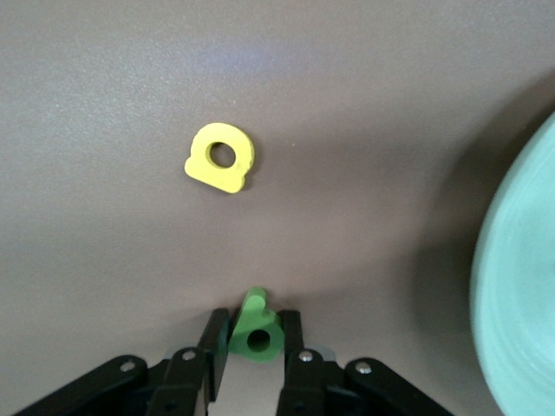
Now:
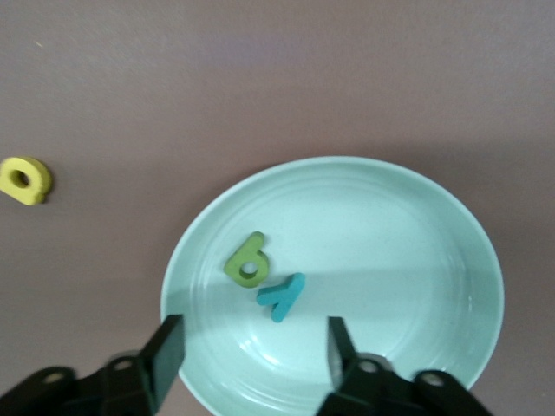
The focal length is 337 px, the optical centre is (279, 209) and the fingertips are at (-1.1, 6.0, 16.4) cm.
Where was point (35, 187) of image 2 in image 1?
[244, 162]
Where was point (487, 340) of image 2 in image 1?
out of view
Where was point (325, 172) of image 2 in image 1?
out of view
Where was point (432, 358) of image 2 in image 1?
out of view
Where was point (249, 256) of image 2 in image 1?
out of view
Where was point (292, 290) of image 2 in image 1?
out of view
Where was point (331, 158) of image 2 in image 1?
out of view
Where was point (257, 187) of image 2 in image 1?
out of view
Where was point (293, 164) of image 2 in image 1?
out of view
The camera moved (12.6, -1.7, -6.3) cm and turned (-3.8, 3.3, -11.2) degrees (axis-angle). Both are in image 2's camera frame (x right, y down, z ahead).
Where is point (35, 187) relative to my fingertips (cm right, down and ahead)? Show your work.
Same point in image 1: (244, 162)
Lens distortion: small
Corrected for the turn = (244, 162) rotated by (3.8, -3.3, 11.2) degrees = (236, 131)
Parallax in x = 236 − 35 = 201 px
Pixels from centre = 236 − 279 = -43 px
Depth = (focal length × move right − pixels from centre × move ahead) / parallax = (337 × 12.6 − (-43) × (-6.3)) / 201 = (4246.2 − 270.9) / 201 = 3975.3 / 201 = 19.8 cm
Right of the camera ≈ -14.6 cm
Down from the camera ≈ -1.3 cm
Offset = (right, down, depth) − fingertips = (-14.6, -1.3, 19.8) − (-1.1, 6.0, 16.4) = (-13.5, -7.3, 3.4) cm
Between the fingers? no
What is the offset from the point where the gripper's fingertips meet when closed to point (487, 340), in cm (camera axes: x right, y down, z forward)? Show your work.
Same point in image 1: out of view, so can't triangulate
Depth ≈ 19.7 cm
Right of the camera ≈ 12.3 cm
Down from the camera ≈ 7.8 cm
Offset = (right, down, depth) − fingertips = (12.3, 7.8, 19.7) − (-1.1, 6.0, 16.4) = (13.4, 1.8, 3.3) cm
Between the fingers? no
